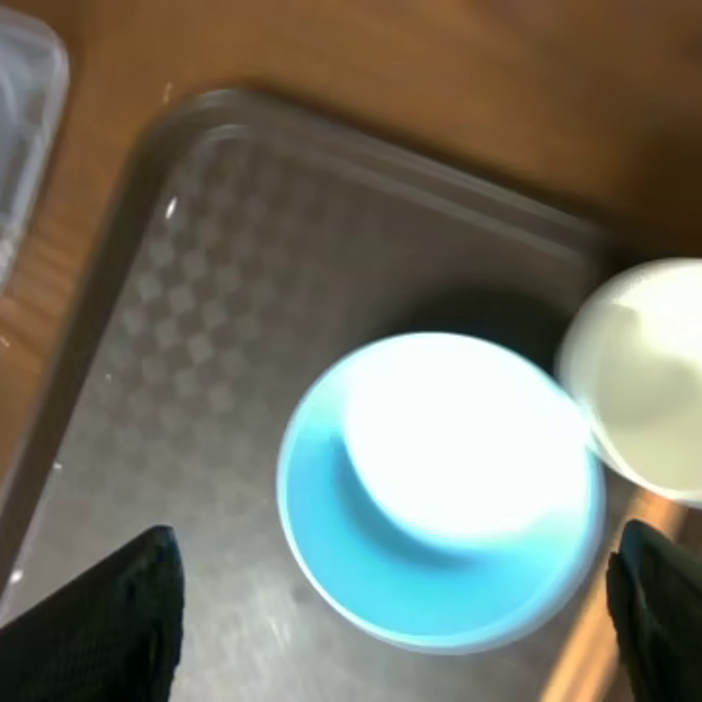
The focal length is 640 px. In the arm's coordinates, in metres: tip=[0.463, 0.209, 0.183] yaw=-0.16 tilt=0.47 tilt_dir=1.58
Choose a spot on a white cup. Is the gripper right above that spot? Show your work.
White cup: at (701, 363)
Spot straight below the gripper: (424, 441)
Error right in the picture ≈ 0.095 m
Error up in the picture ≈ 0.035 m
Picture right, in the arm's axes = (cos(yaw), sin(yaw)) = (cos(-0.16), sin(-0.16)) = (0.987, -0.159)
Picture up, in the arm's axes = (-sin(yaw), cos(yaw)) = (0.159, 0.987)
Move = error right × picture right + error up × picture up = 0.095 × (0.987, -0.159) + 0.035 × (0.159, 0.987) = (0.099, 0.019) m
Target = tip + move = (0.463, 0.209) + (0.099, 0.019) = (0.562, 0.228) m
Distance to move = √(0.099² + 0.019²) = 0.101 m
Lined up (within 0.02 m)? 0.101 ≥ 0.02, so no
